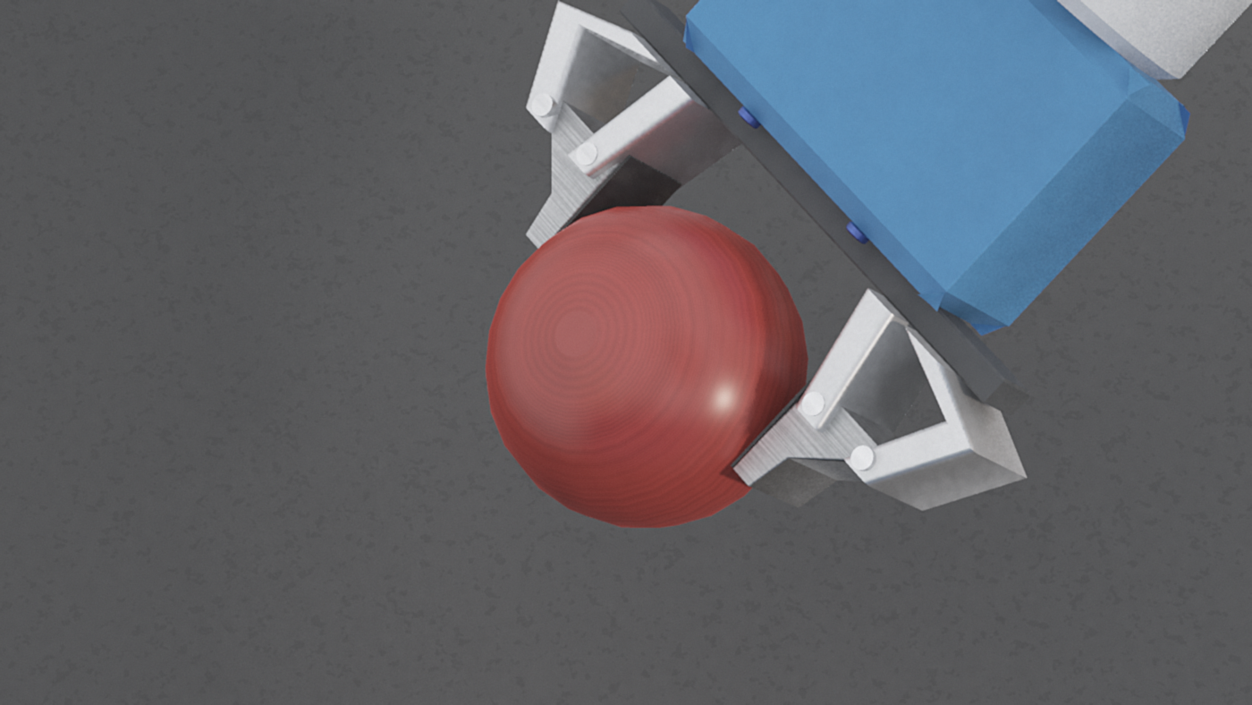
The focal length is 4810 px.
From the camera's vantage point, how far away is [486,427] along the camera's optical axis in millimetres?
1035

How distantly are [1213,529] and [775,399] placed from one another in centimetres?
15.5

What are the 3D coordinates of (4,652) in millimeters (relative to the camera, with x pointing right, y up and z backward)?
(-129, -62, -1001)

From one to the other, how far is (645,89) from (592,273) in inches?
7.87

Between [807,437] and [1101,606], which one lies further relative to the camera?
[1101,606]

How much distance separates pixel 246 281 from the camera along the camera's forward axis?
3.476 ft

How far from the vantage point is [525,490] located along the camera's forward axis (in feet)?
3.36

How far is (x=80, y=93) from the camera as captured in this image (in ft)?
3.58

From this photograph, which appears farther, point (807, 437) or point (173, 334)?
point (173, 334)

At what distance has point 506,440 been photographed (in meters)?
0.91

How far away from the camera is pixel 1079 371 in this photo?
3.425 ft

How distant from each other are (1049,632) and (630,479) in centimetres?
14.2

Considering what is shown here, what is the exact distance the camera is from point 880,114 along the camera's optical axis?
2.941ft

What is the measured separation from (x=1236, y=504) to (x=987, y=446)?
154mm

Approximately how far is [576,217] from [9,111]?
0.21 meters

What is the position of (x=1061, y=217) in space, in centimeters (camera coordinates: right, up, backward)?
(8.1, 2.5, -89.0)

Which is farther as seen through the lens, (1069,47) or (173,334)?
(173,334)

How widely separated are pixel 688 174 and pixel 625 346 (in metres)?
0.06

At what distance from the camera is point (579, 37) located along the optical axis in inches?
36.79

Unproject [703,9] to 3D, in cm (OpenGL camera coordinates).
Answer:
(1.5, 6.6, -92.0)

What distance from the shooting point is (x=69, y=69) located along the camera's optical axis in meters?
1.10
